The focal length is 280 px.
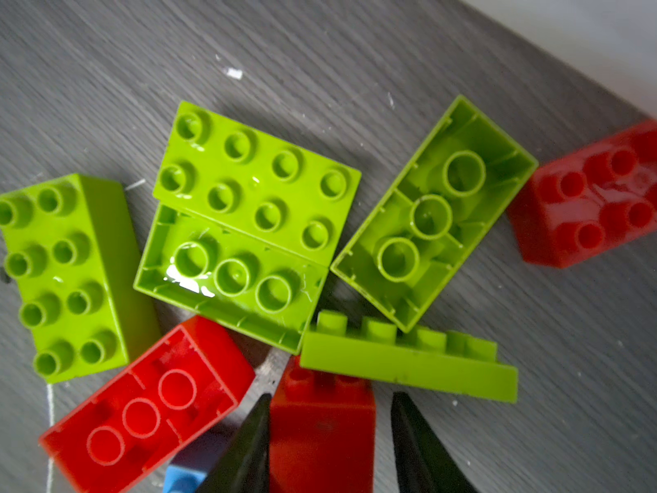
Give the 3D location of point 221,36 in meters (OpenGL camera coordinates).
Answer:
(-0.041, 0.075, -0.108)

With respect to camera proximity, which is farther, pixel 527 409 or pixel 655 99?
pixel 527 409

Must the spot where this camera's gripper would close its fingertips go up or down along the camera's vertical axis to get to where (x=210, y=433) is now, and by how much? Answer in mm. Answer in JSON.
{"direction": "down", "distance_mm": 20}

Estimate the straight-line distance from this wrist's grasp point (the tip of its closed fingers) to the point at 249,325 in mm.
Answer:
39

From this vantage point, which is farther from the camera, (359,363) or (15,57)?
(15,57)

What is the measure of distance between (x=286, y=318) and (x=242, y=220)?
1.48 inches

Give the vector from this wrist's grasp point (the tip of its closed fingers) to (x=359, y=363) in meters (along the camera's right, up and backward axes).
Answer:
(0.007, 0.019, 0.014)

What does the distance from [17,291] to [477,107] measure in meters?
0.198

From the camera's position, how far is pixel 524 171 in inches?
3.26

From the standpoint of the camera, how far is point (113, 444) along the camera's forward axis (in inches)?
3.78

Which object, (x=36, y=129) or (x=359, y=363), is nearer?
(x=359, y=363)

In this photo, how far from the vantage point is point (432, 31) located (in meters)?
0.103

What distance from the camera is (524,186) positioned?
0.295 feet

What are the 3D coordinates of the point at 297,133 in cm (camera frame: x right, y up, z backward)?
(-1.2, 4.1, -10.8)

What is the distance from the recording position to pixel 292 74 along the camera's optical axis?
4.21 inches

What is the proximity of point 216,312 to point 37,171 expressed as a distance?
93 mm

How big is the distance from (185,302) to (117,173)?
0.191 ft

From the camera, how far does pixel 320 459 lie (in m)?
0.073

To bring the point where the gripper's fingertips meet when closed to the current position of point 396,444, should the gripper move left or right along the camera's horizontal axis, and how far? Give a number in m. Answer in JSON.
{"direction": "right", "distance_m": 0.020}

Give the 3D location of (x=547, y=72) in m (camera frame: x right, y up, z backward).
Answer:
(0.081, 0.060, -0.101)

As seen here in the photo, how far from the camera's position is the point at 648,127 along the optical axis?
8.2cm

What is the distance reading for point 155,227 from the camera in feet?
0.322

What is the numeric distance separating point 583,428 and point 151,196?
194 mm

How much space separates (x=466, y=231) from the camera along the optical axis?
3.52 inches
